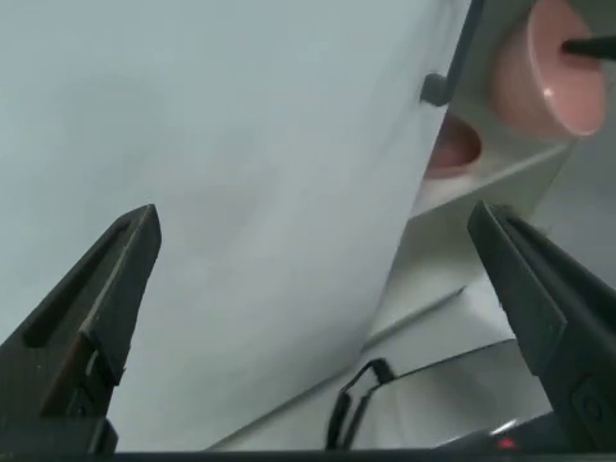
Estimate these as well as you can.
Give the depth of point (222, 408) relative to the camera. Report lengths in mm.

About 501 millimetres

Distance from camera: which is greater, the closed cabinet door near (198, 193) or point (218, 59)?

The closed cabinet door near (198, 193)

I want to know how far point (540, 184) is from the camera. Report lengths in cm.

About 72.0 centimetres

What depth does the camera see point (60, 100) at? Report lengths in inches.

About 7.0 inches

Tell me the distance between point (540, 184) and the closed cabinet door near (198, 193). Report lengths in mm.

About 649 millimetres

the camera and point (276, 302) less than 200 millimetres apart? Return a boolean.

False

